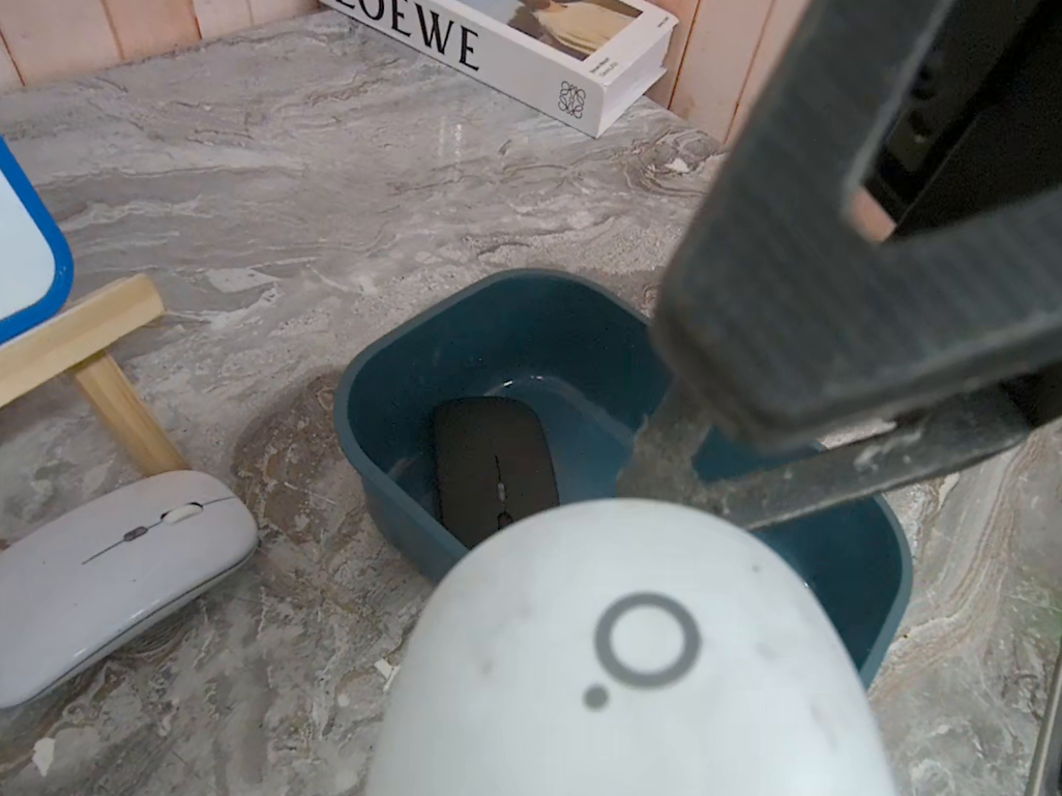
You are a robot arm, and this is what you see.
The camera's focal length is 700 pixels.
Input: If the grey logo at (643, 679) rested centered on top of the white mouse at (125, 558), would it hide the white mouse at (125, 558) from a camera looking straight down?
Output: no
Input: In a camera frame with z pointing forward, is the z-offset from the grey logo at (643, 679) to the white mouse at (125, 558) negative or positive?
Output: positive
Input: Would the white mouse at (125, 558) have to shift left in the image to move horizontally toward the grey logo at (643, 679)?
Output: no
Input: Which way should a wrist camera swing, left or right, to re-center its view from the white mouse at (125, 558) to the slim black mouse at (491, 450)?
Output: right
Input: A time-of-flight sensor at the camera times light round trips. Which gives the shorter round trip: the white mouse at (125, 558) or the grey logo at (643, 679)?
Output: the grey logo
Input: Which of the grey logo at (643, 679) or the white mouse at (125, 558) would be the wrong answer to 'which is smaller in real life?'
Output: the white mouse
